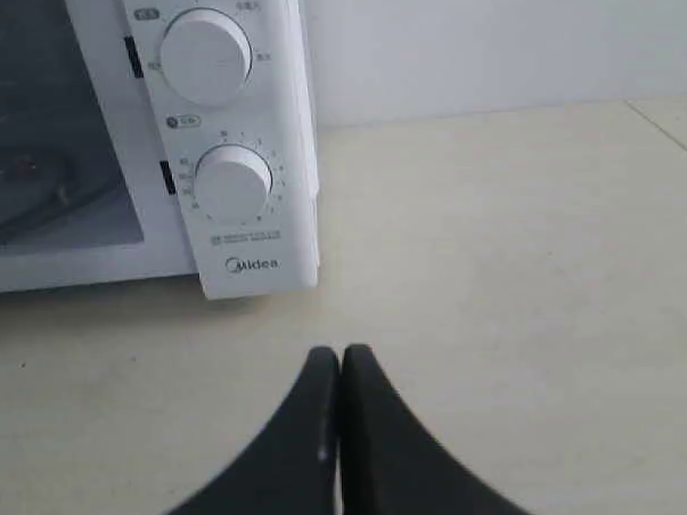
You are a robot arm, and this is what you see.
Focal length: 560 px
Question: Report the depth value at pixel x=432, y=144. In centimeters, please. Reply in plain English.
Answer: Pixel x=432, y=144 lies at roughly 63.2 cm from the camera.

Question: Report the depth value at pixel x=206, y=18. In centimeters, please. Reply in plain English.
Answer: Pixel x=206, y=18 lies at roughly 27.9 cm from the camera.

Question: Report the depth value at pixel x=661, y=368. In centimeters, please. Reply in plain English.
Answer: Pixel x=661, y=368 lies at roughly 35.2 cm from the camera.

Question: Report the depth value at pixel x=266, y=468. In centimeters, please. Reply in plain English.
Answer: Pixel x=266, y=468 lies at roughly 7.3 cm from the camera.

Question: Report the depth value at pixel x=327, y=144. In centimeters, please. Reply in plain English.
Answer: Pixel x=327, y=144 lies at roughly 65.2 cm from the camera.

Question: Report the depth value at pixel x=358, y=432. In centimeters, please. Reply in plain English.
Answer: Pixel x=358, y=432 lies at roughly 8.9 cm from the camera.

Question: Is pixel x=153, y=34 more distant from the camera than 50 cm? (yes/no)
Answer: no

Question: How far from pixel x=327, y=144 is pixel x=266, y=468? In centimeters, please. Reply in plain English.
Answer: The distance of pixel x=266, y=468 from pixel x=327, y=144 is about 60.1 cm.

